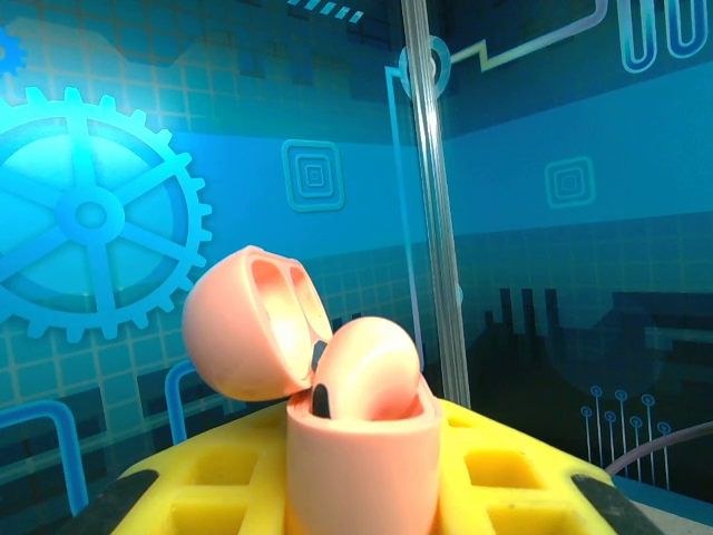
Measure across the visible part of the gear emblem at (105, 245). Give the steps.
Actual span ≈ 28.7 cm
Opposite edges: (105, 96), (105, 337)
Apparent span = 337 − 96 = 241 px
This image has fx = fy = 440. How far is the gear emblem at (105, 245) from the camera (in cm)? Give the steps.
Depth = focal length × actual span ÷ apparent span = 440 × 28.7 ÷ 241 = 52.4 cm
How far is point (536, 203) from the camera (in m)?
0.740
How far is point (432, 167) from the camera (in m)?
0.862
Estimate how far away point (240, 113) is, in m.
0.629
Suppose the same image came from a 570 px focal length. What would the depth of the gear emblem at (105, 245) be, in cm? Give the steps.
Depth = focal length × actual span ÷ apparent span = 570 × 28.7 ÷ 241 = 67.9 cm
